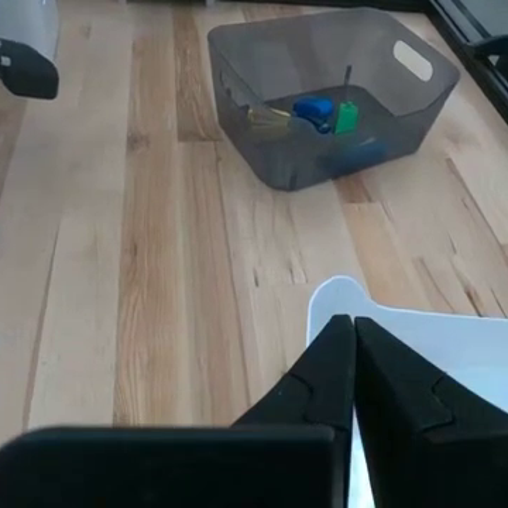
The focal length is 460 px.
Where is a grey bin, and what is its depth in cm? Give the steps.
Position in the image: (282, 58)
Endpoints: (218, 113), (456, 82)
Size in the image = sqrt((456 - 218)^2 + (113 - 82)^2) = 240 px
Actual size: about 21.5 cm
Distance = focal length * actual size / size in the image = 460 * 21.5 / 240 = 41.2 cm
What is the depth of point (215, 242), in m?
0.349
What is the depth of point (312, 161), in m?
0.374
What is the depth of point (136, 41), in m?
0.504
